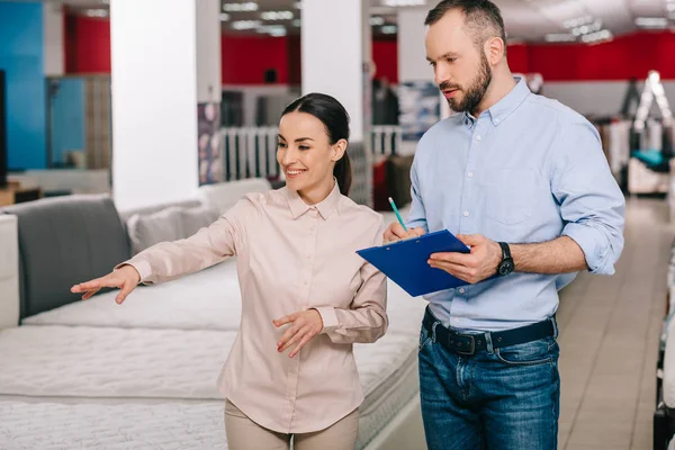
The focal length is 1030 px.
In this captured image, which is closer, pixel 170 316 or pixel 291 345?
pixel 291 345

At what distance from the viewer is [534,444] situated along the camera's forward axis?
2.11 m

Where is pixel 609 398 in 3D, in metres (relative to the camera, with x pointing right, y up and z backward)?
(1.41, -0.90, -5.33)

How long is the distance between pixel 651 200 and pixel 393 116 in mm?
6782

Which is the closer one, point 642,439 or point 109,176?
point 642,439

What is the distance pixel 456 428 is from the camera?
220cm

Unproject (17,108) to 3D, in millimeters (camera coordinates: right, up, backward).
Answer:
(-5142, 1871, -16500)

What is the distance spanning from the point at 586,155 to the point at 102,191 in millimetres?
13063

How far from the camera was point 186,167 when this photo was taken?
7.88 metres

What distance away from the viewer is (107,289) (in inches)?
243

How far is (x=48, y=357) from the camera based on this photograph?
14.5ft

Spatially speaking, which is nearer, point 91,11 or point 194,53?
point 194,53

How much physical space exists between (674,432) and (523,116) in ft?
6.54

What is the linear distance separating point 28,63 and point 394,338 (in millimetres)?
13368

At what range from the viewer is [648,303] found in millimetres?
8312

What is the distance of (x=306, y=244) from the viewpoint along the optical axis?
2.27 metres

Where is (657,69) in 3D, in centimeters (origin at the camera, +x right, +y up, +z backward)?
(873, 425, -2800)

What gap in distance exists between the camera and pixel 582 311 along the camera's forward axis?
7.98 m

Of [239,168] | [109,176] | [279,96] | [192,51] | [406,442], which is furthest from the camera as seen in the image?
[279,96]

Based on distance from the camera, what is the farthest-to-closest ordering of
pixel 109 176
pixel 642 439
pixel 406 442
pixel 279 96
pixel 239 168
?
pixel 279 96 → pixel 239 168 → pixel 109 176 → pixel 642 439 → pixel 406 442

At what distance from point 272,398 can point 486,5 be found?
3.13 feet

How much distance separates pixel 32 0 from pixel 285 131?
50.0ft

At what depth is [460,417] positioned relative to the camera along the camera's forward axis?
219cm
